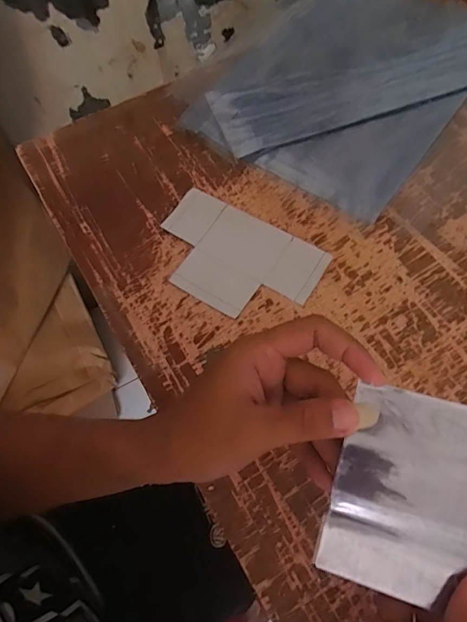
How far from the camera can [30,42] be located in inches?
31.58

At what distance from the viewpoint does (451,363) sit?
14.10 inches

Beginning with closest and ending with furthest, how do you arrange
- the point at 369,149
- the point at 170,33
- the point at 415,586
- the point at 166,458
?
the point at 415,586, the point at 166,458, the point at 369,149, the point at 170,33

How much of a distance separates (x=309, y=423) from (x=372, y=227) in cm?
26.4

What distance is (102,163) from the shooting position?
1.641ft

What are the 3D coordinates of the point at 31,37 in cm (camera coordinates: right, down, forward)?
(-36.2, -49.2, 79.3)

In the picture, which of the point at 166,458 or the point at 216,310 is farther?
the point at 216,310

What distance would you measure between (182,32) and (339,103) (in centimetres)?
56.4

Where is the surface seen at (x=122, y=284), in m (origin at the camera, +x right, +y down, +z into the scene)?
(-0.108, -0.026, 0.424)

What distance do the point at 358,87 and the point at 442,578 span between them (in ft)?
1.66

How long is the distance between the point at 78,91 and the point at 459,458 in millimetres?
971

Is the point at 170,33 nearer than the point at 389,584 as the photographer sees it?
No

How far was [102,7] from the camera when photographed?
0.80 m

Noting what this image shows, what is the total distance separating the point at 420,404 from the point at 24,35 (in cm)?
91.2

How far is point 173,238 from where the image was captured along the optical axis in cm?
44.1

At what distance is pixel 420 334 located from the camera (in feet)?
1.22

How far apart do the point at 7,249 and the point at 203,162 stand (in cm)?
63.4

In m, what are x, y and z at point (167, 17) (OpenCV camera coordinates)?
(-0.129, -0.581, 0.855)

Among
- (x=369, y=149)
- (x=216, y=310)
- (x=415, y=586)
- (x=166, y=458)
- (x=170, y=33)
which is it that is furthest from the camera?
(x=170, y=33)

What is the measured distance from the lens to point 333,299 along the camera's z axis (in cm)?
39.5

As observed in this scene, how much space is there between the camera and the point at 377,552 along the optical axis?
0.22 metres

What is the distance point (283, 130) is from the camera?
485 mm

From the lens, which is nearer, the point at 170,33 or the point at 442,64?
the point at 442,64
